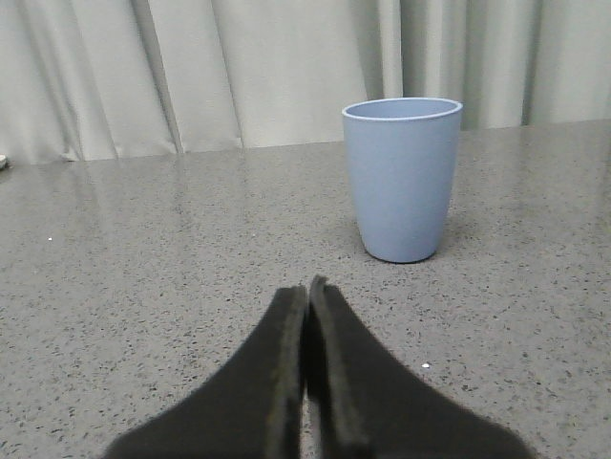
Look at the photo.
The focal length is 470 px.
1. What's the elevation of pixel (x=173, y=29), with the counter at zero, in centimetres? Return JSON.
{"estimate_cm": 16.5}
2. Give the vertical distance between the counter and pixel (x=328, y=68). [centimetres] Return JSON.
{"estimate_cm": 10.2}
